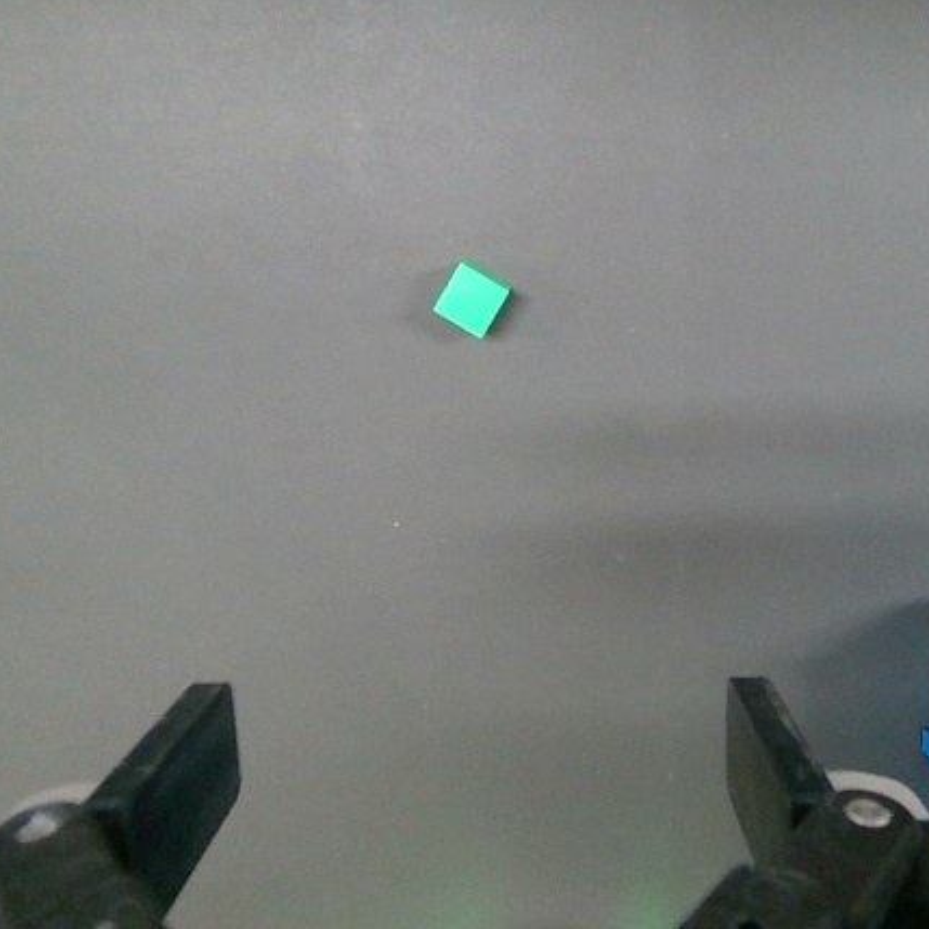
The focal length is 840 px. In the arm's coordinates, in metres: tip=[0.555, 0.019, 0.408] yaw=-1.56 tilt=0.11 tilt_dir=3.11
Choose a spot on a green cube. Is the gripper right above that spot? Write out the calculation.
Green cube: pixel (470, 299)
Spot straight below the gripper: (524, 391)
Error right in the image ≈ -0.033 m
Error up in the image ≈ 0.063 m
Image right, in the arm's axes = (cos(yaw), sin(yaw)) = (cos(-1.56), sin(-1.56)) = (0.011, -1.000)
Image up, in the arm's axes = (-sin(yaw), cos(yaw)) = (1.000, 0.011)
Move = error right * image right + error up * image up = -0.033 * (0.011, -1.000) + 0.063 * (1.000, 0.011) = (0.063, 0.034) m
New position = tip + move = (0.555, 0.019) + (0.063, 0.034) = (0.618, 0.053) m
Distance to move = sqrt(0.063^2 + 0.034^2) = 0.072 m
Lined up (within 0.02 m)? 0.072 >= 0.02, so no
